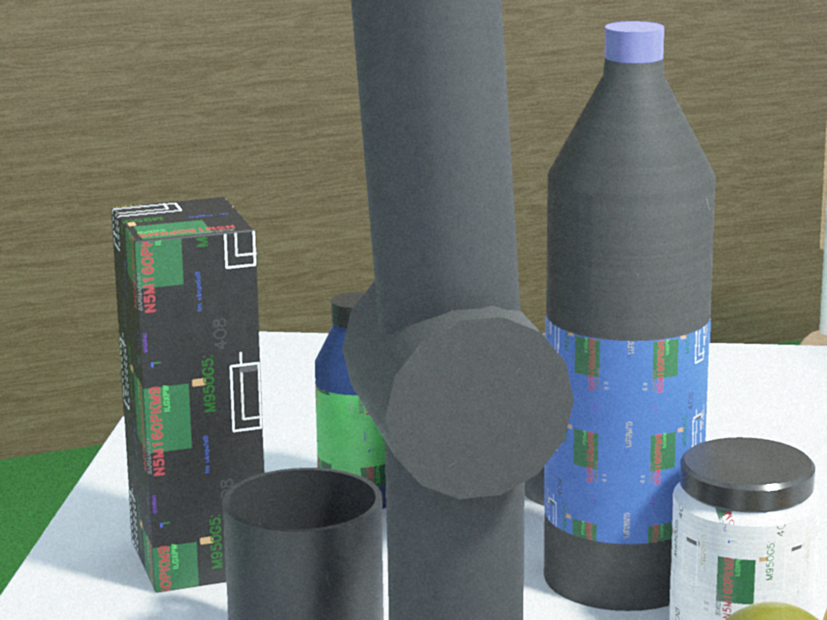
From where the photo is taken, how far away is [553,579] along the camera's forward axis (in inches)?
43.58

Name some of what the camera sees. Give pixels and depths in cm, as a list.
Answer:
- jar (743, 528): 100.1 cm
- mug (304, 558): 96.3 cm

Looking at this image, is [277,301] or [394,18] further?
[277,301]

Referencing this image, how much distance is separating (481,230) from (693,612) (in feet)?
1.008

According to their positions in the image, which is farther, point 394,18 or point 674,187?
point 674,187

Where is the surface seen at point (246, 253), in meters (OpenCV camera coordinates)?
(-0.089, -0.030, 1.069)

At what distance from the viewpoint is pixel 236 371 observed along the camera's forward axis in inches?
42.80

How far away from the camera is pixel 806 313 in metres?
4.179

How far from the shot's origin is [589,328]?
1.041 m

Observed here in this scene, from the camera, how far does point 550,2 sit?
12.329ft

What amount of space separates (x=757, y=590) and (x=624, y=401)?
0.390ft

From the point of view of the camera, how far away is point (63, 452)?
11.979ft

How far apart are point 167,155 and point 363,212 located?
0.398 metres

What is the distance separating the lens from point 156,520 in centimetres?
109.8

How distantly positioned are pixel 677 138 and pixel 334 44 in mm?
2646

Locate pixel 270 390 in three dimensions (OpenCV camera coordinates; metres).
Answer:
(-0.101, 0.057, 1.415)

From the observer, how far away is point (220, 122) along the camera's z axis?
11.778ft

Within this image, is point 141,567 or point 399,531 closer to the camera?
point 399,531
